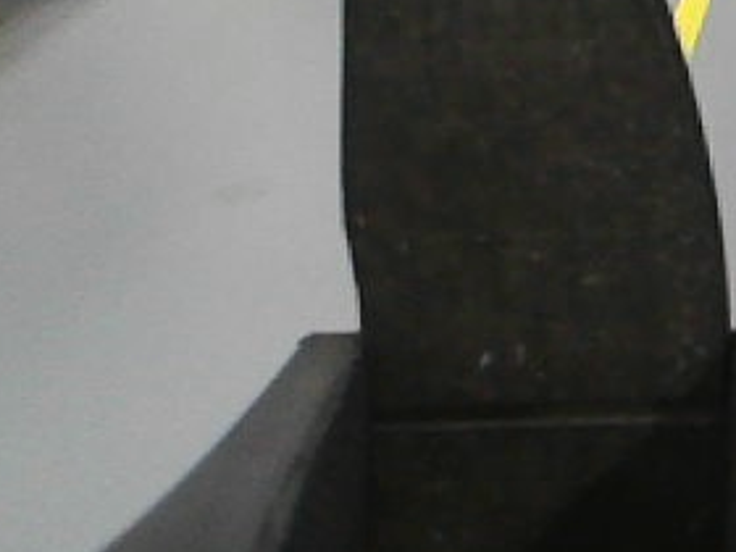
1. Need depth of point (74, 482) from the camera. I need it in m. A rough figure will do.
1.65
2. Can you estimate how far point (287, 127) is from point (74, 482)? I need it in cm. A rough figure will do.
78
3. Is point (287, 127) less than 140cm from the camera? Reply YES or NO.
NO
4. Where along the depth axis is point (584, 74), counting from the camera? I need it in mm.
123
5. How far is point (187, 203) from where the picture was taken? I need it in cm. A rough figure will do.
209
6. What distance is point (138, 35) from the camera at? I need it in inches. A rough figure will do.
102
